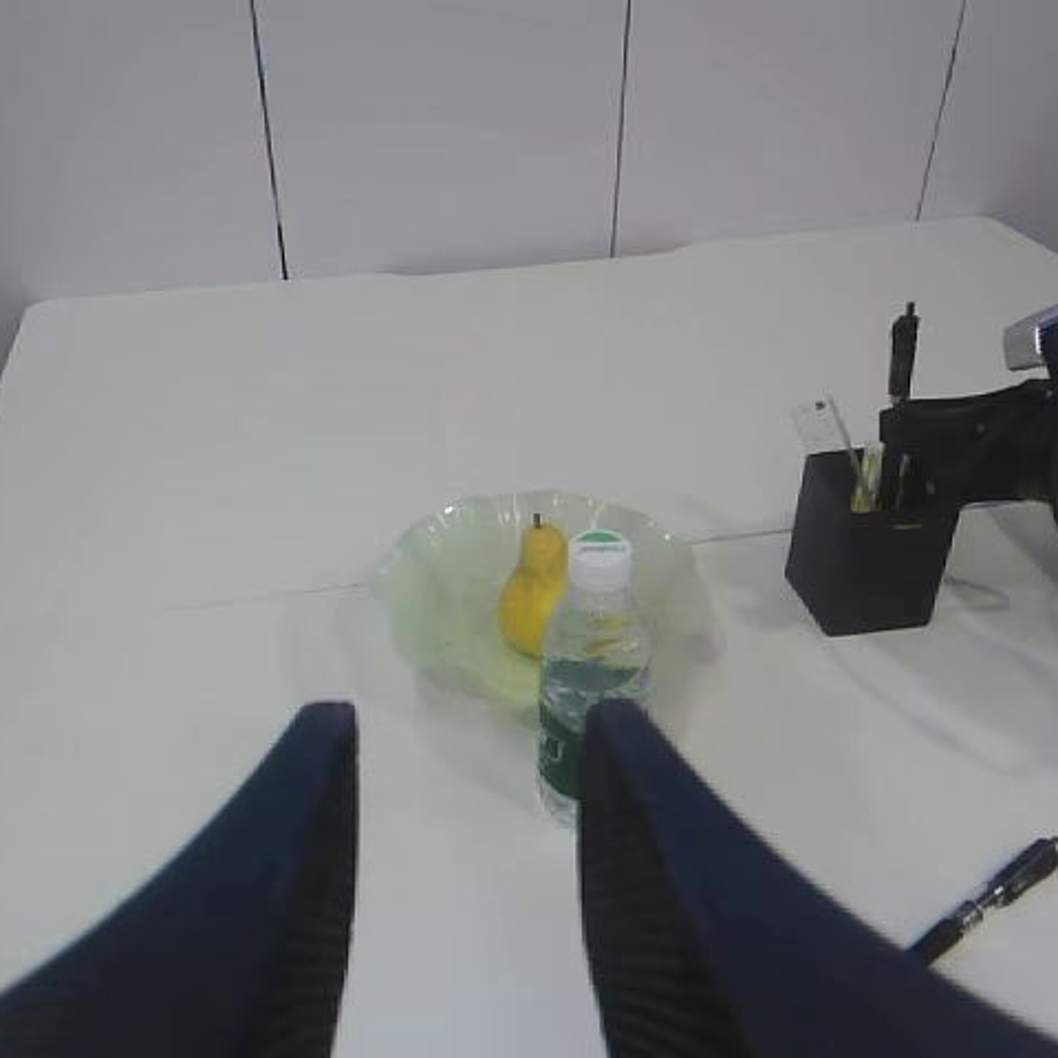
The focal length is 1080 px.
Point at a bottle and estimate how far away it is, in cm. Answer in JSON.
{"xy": [594, 644], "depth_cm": 54.5}
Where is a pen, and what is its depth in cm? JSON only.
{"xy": [1041, 858], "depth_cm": 57.3}
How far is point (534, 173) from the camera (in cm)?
126.2
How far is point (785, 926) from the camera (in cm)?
7.6
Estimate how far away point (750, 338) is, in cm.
112.2
